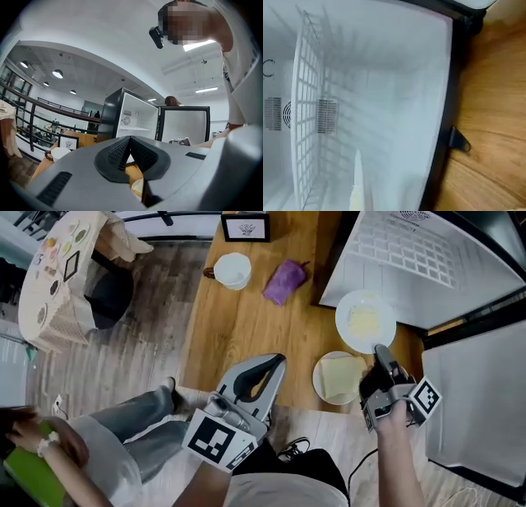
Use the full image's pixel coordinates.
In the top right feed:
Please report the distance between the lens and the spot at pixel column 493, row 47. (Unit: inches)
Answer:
8.5 in.
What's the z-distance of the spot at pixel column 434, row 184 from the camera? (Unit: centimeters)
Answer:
23.7 cm.
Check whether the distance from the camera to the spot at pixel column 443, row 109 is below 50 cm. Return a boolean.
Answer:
True
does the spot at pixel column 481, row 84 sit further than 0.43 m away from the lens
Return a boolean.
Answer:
False
